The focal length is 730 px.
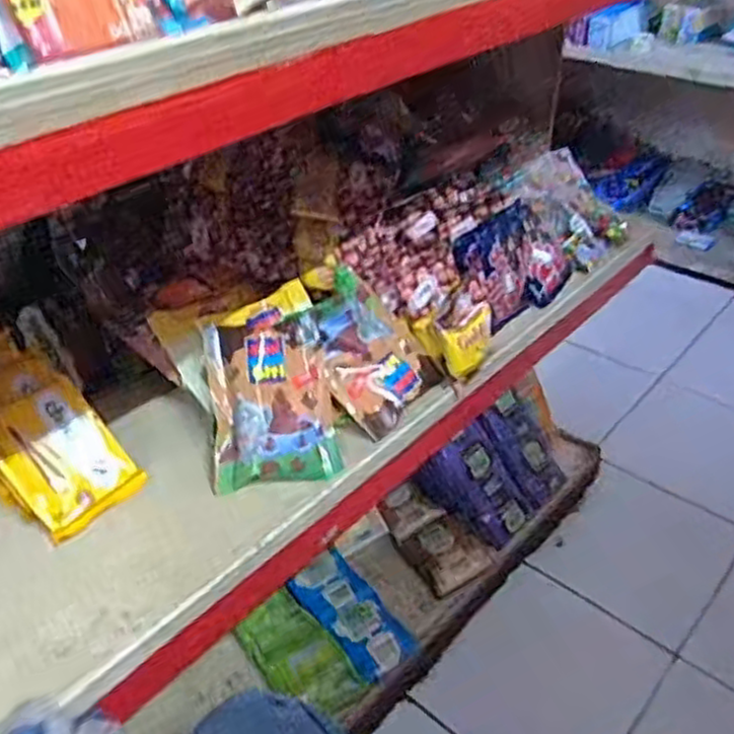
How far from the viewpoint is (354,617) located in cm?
99.5

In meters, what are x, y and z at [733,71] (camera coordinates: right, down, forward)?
(0.810, -0.653, 1.612)

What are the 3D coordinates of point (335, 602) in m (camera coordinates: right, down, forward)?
(-0.045, 0.329, 1.018)

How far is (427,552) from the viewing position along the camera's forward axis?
107.8 centimetres

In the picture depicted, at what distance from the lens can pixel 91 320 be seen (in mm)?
734

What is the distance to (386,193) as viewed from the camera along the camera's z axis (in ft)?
2.60

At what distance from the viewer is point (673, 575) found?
4.023 feet

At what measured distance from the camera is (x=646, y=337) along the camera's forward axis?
159.1 centimetres

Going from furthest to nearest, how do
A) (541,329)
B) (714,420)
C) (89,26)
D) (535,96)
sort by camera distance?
1. (714,420)
2. (535,96)
3. (541,329)
4. (89,26)

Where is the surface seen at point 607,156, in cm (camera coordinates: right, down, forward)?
(67.6, -59.0, 204.7)

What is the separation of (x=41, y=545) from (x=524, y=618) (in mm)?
715

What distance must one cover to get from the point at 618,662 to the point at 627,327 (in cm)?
77.7

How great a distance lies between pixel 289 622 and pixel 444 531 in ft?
0.85

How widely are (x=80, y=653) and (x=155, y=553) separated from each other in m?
0.10

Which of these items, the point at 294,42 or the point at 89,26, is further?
the point at 294,42

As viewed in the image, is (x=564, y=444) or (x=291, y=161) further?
(x=564, y=444)

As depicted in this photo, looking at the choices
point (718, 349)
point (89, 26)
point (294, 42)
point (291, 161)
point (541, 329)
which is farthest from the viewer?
point (718, 349)

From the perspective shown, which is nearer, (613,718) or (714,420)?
(613,718)

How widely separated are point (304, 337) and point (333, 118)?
0.914 feet

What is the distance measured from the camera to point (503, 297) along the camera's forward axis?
2.693 ft

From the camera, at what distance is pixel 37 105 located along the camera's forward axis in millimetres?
336

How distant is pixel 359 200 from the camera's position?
2.556 feet

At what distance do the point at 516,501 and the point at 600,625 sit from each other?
21.2 centimetres
